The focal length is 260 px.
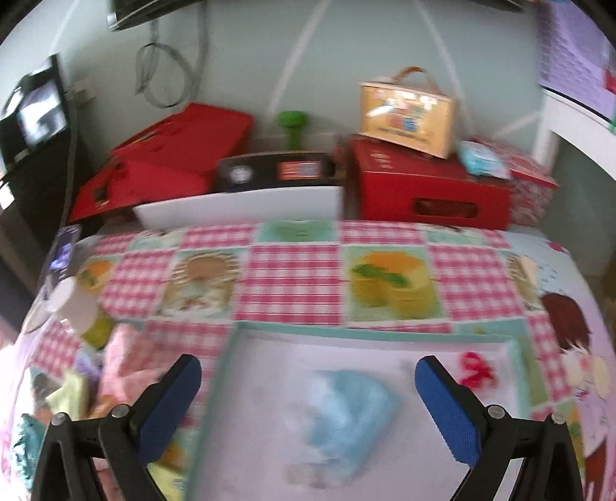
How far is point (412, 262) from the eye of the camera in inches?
12.35

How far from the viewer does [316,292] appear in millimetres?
291

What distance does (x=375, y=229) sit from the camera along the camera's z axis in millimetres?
364

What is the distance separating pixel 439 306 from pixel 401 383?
0.11 m

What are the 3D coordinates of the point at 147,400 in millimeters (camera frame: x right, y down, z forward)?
(-54, 48, 63)

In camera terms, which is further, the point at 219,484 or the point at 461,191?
the point at 461,191

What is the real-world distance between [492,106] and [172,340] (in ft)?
2.81

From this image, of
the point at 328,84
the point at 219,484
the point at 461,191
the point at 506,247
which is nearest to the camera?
the point at 219,484

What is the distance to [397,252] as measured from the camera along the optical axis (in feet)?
1.07

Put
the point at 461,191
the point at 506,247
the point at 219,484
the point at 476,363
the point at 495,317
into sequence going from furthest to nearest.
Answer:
1. the point at 461,191
2. the point at 506,247
3. the point at 495,317
4. the point at 476,363
5. the point at 219,484

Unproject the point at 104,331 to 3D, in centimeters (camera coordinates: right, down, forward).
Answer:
(-24.9, 9.0, 23.1)

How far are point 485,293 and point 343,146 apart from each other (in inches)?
19.86

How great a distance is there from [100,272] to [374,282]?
448mm

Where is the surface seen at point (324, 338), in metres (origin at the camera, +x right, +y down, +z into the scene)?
(0.016, 0.082, 0.231)

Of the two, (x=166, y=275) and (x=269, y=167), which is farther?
(x=269, y=167)

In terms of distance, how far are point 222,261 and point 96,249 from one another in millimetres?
318

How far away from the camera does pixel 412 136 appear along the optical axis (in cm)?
46.6

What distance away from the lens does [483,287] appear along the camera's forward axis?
276 mm

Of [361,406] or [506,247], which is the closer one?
[361,406]

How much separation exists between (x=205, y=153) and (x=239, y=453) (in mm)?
460

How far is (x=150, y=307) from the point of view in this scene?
11.44 inches

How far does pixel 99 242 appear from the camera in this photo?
1.346 ft

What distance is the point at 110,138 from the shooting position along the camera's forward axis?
60.1 centimetres
